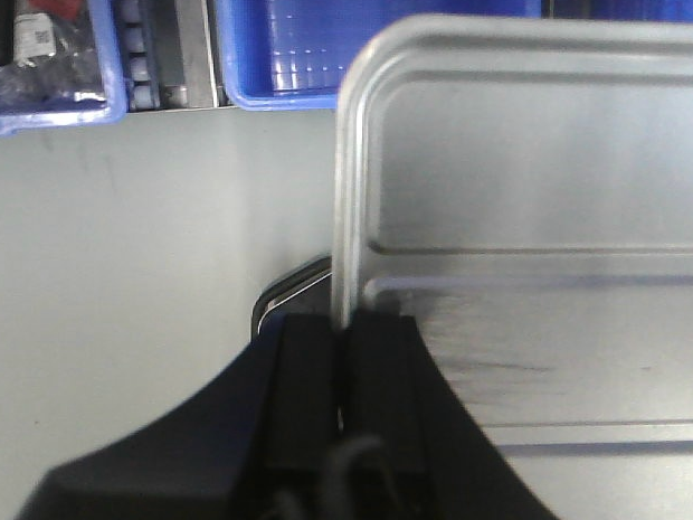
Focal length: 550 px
Measured from the camera, the tray at pixel x=523, y=216 is 0.12 meters away.
When point x=188, y=248 and point x=607, y=29 are compared by camera distance, the farther is point x=188, y=248.
Of point x=414, y=154 and point x=622, y=460, the camera is closer to point x=414, y=154.
